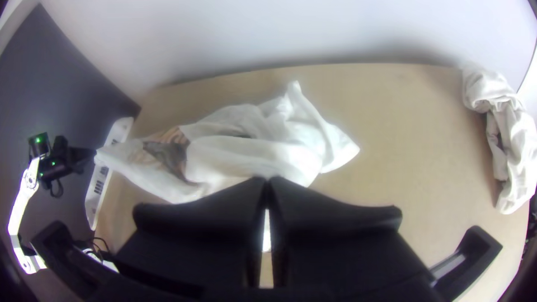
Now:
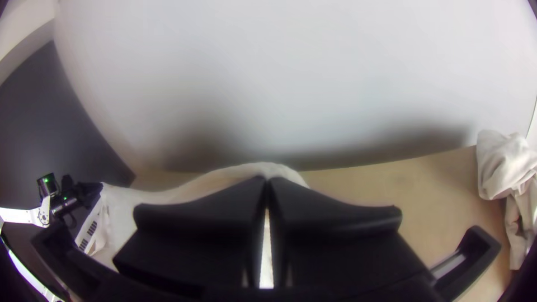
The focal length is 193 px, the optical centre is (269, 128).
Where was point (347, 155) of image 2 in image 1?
[353, 61]
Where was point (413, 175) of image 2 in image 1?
[410, 76]
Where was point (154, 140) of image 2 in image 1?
[165, 60]
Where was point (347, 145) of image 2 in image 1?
[353, 52]
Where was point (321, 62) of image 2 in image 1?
out of view
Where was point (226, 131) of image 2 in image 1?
[243, 38]
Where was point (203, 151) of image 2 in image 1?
[218, 61]
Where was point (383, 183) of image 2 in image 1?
[386, 77]
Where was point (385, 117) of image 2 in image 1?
[386, 32]
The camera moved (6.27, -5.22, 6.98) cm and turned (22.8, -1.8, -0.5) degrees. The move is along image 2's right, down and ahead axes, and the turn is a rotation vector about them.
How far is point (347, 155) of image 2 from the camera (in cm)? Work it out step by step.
In image 1: (353, 61)
Lens distortion: too large to triangulate
Depth ~ 44.9 cm
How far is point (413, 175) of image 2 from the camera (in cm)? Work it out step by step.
In image 1: (410, 76)
Lens distortion: too large to triangulate
Depth ~ 22.7 cm
